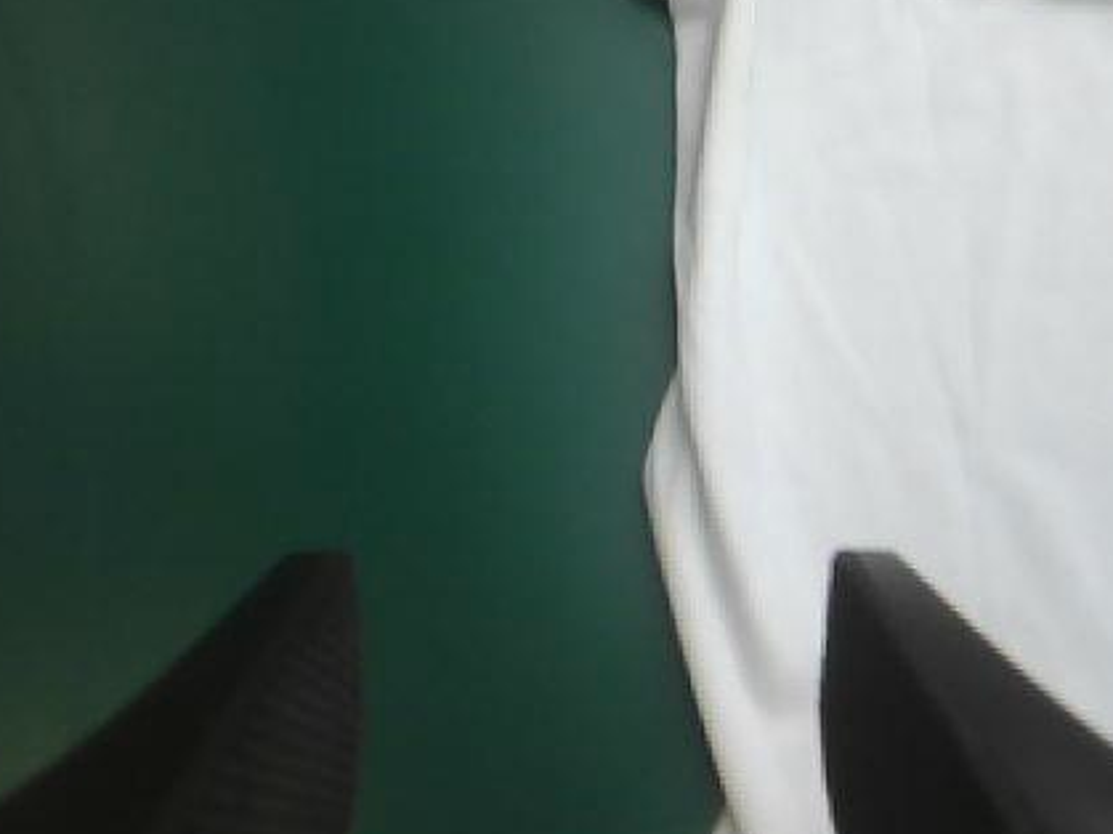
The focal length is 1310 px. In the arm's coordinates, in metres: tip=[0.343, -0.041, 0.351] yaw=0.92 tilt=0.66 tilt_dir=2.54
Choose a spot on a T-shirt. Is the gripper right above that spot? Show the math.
T-shirt: at (1061, 17)
Spot straight below the gripper: (636, 677)
Offset right in the image ≈ 0.144 m
Offset up in the image ≈ 0.200 m
Image right, in the arm's axes = (cos(yaw), sin(yaw)) = (cos(0.92), sin(0.92)) = (0.606, 0.796)
Image up, in the arm's axes = (-sin(yaw), cos(yaw)) = (-0.796, 0.606)
Move = offset right × image right + offset up × image up = 0.144 × (0.606, 0.796) + 0.200 × (-0.796, 0.606) = (-0.072, 0.236) m
Target = tip + move = (0.343, -0.041) + (-0.072, 0.236) = (0.271, 0.195) m
Distance to move = √((-0.072)² + 0.236²) = 0.247 m
Lined up (within 0.02 m)? 0.247 ≥ 0.02, so no
